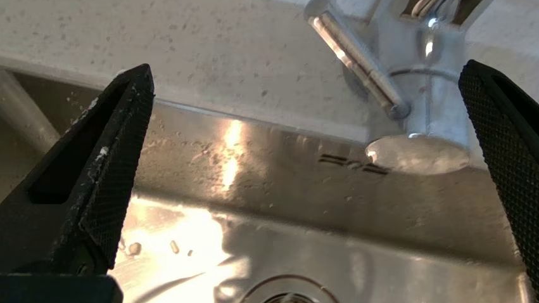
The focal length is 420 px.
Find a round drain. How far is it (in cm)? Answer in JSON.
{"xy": [285, 293], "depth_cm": 39.3}
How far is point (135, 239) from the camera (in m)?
0.392
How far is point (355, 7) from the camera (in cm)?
32.8
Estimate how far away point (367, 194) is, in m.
0.343
